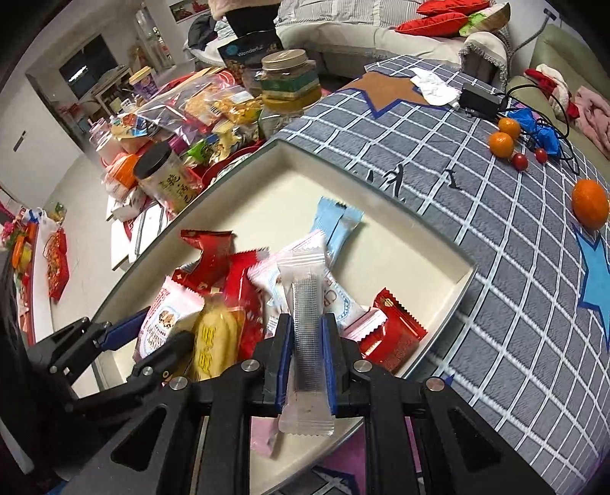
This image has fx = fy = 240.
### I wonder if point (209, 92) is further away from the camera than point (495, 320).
yes

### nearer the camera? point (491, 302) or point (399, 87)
point (491, 302)

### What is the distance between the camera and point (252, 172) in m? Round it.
0.21

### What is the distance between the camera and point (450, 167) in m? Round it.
0.20

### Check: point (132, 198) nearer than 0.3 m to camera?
no

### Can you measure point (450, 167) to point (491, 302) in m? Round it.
0.15

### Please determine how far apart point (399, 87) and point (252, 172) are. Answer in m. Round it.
0.29

